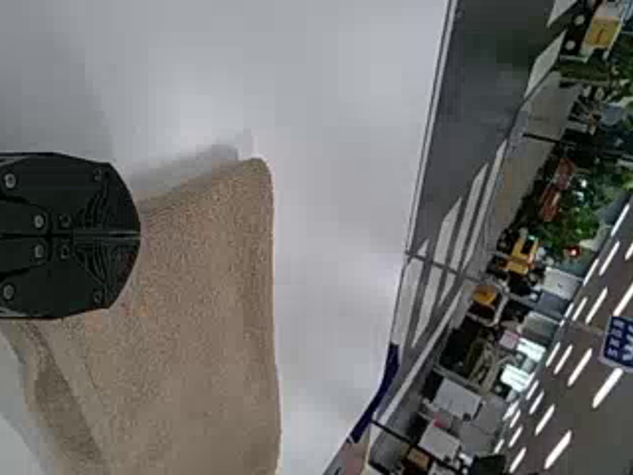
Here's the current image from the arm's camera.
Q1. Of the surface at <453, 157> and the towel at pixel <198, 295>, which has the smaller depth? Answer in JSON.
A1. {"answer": "towel at pixel <198, 295>"}

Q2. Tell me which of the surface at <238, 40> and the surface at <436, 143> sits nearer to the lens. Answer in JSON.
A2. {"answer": "surface at <238, 40>"}

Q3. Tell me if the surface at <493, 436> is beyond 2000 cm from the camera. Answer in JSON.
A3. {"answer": false}

